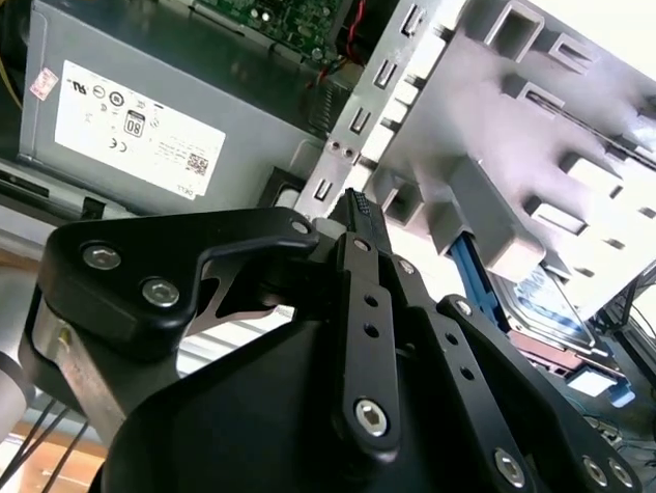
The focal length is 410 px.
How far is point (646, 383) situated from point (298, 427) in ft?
7.133

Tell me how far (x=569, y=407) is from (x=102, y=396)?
3.69 inches

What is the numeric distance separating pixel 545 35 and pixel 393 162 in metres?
0.145

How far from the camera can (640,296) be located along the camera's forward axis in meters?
1.294

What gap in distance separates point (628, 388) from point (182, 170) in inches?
12.65

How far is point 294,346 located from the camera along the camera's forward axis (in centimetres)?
8.1

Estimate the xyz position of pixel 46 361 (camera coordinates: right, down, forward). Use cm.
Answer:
(-5.7, 2.3, 8.3)

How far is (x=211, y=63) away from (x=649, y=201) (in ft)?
1.322

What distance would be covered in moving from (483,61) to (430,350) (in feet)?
0.977

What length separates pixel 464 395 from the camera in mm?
76

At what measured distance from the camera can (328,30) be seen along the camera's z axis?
29.8cm

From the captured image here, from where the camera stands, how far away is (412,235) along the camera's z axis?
16.07 inches

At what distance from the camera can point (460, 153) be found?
356 millimetres

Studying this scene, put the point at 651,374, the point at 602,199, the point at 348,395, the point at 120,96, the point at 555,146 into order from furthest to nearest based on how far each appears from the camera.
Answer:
the point at 651,374 > the point at 602,199 > the point at 555,146 > the point at 120,96 > the point at 348,395

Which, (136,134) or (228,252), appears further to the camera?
(136,134)

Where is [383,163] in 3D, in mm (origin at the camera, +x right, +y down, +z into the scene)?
(50, -74, 365)

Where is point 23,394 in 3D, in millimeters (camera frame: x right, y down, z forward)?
(-298, 145, 397)

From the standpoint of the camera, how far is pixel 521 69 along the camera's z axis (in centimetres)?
31.7

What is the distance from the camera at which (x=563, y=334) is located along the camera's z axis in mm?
285

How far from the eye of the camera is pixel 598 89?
0.322 meters

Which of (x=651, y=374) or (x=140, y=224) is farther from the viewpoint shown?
(x=651, y=374)

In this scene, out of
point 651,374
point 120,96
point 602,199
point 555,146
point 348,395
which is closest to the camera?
point 348,395
